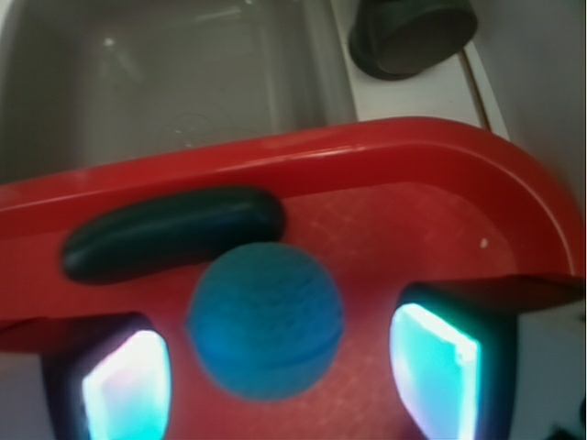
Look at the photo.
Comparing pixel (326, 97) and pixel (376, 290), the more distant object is pixel (326, 97).
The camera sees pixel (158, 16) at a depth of 19.1 centimetres.
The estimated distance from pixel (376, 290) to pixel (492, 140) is 5.9 centimetres.
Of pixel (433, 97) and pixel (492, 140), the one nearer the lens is pixel (492, 140).
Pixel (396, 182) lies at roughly 10.1 centimetres from the camera.
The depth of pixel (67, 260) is 8.6 centimetres.
